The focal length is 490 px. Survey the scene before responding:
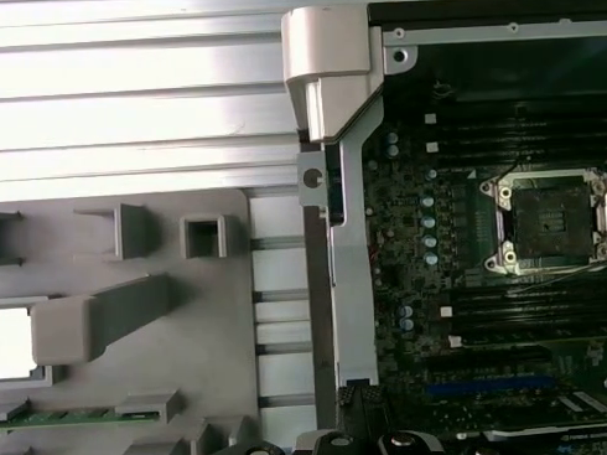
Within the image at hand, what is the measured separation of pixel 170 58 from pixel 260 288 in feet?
0.620

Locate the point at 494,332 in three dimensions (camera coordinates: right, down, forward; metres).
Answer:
(0.136, 0.075, 0.344)

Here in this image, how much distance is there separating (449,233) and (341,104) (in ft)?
0.584

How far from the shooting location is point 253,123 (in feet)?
1.237

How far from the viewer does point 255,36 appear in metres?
0.377

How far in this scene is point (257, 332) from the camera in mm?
377

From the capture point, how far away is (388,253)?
0.353 m

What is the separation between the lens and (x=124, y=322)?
293mm

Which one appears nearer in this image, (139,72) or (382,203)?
(382,203)

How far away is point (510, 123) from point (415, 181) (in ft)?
0.271

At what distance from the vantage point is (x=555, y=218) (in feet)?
1.139

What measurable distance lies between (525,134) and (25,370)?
1.309ft

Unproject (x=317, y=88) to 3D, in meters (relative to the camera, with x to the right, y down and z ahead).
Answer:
(0.006, -0.060, 0.210)

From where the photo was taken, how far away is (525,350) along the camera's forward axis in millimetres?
349

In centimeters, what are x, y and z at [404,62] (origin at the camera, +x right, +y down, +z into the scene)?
(4.3, -7.1, 20.7)

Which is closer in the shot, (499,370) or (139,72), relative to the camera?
(499,370)

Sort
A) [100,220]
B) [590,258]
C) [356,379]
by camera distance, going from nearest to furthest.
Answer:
[356,379] < [590,258] < [100,220]

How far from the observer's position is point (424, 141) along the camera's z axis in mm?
346

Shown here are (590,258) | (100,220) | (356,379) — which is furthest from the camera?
(100,220)

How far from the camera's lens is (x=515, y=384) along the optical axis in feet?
1.116

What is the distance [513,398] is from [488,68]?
0.212 m

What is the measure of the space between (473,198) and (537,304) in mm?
89

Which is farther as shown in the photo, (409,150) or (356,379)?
(409,150)
